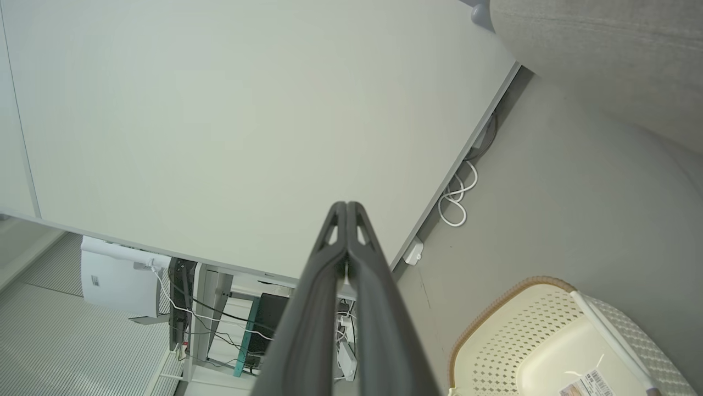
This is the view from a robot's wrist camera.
From the camera, how far is point column 174, row 178 in cm? Roughly is fine.
76
Is the camera more than 130 centimetres away from point column 432, row 287?
No.
Does point column 51, row 273 appear closer to the camera than point column 433, row 183 in this picture?
No.
In this picture, how far from the camera is point column 609, row 298 in cm? Roughly is fine.
41
Which object, point column 418, row 186 or point column 430, row 41, has more distance to the camera?
point column 418, row 186
